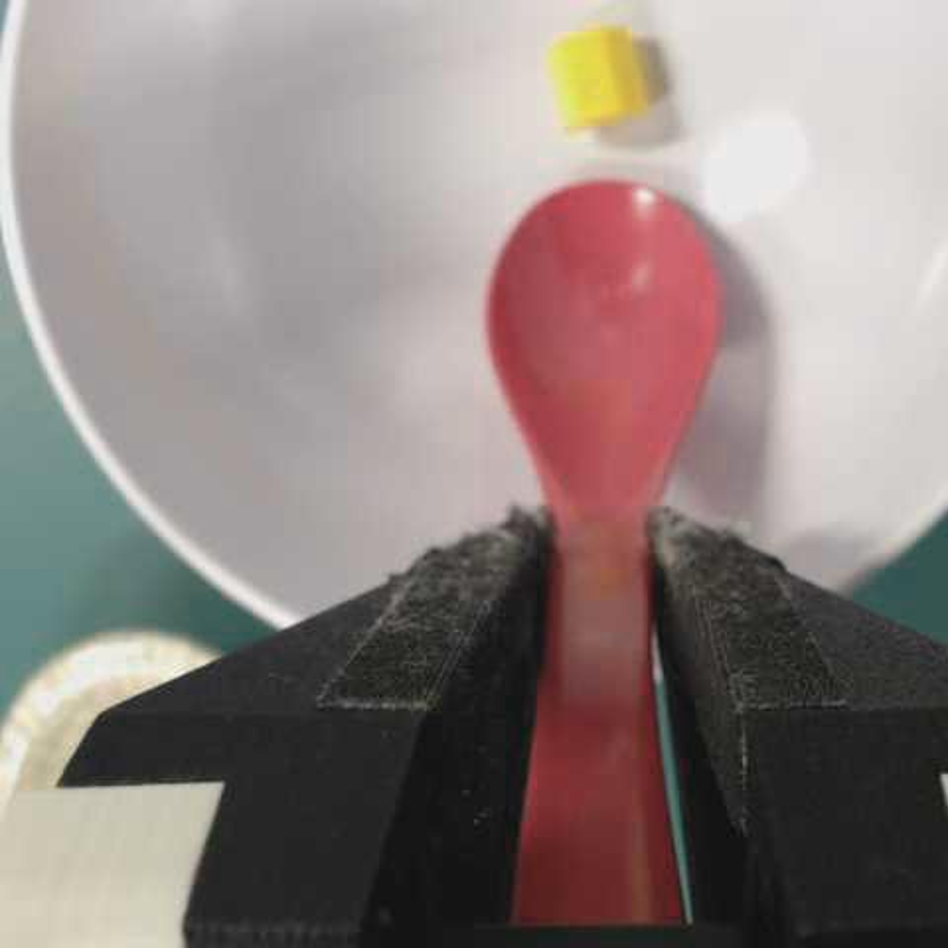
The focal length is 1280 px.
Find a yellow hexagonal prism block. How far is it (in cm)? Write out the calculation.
Pixel: (597, 76)
Edge pixels: (555, 87), (643, 65)
Span in pixels = √((643 - 555)² + (87 - 65)²) = 91 px
Physical span ≈ 1.6 cm
Depth = focal length × physical span / span in pixels = 1280 × 1.6 / 91 = 22.5 cm
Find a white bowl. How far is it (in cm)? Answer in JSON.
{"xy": [299, 297], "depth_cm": 21.9}
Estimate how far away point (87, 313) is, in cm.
19.0
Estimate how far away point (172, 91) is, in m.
0.203
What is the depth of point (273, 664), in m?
0.101
